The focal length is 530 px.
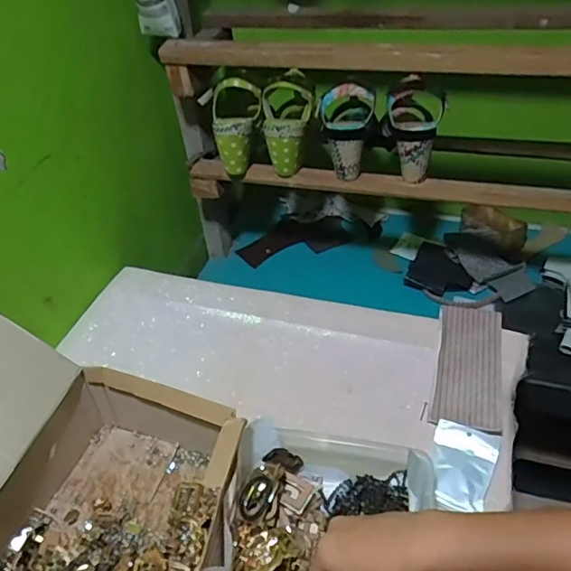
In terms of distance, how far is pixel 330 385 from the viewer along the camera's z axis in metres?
0.685

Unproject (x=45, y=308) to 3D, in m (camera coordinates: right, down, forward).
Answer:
(-0.331, 0.032, 0.734)

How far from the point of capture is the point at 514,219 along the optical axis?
1.084 m

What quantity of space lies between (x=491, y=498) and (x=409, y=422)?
0.118 metres

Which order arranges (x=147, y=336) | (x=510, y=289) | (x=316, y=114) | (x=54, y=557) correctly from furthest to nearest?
(x=510, y=289) > (x=316, y=114) > (x=147, y=336) > (x=54, y=557)

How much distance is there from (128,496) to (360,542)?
0.940 ft

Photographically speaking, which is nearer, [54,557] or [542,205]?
[54,557]

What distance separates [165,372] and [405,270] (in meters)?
0.531

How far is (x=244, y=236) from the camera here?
3.908ft

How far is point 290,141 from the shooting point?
0.804m

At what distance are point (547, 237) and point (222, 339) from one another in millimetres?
778

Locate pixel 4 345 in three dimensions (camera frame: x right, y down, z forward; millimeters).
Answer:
(-293, 62, 553)

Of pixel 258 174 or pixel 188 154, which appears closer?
pixel 258 174

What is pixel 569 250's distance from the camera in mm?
1055

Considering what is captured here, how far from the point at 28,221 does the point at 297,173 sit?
40.2 centimetres

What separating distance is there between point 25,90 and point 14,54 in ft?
0.135

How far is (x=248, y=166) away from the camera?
0.879 metres

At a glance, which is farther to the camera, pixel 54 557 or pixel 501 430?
pixel 501 430

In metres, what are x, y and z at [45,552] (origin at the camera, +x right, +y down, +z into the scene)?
(-0.237, 0.264, 0.525)

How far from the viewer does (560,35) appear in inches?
29.88

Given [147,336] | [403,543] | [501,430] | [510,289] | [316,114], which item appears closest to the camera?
[403,543]

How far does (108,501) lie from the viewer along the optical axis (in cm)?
57.9

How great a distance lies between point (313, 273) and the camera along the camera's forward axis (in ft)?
3.619
